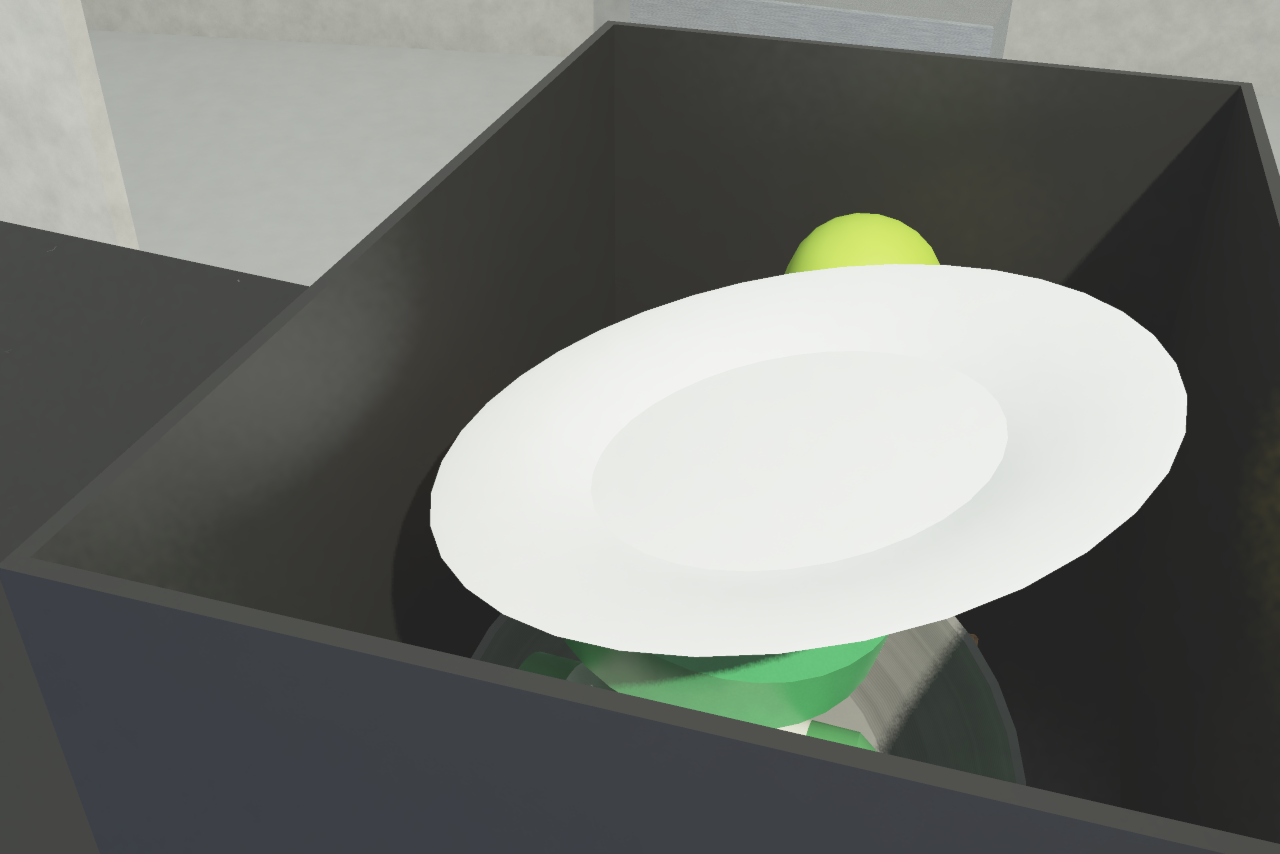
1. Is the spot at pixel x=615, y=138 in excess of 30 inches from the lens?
No.
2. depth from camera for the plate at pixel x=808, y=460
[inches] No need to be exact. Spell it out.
Fourteen inches.
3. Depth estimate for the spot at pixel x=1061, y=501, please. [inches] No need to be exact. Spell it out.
Twelve inches.
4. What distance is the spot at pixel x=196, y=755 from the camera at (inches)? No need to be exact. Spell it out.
Ten inches.
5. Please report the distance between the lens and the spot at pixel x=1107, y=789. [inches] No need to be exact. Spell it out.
Nineteen inches.
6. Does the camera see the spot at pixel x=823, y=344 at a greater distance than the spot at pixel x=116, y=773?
Yes.
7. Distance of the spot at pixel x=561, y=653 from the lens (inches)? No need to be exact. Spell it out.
Seventeen inches.
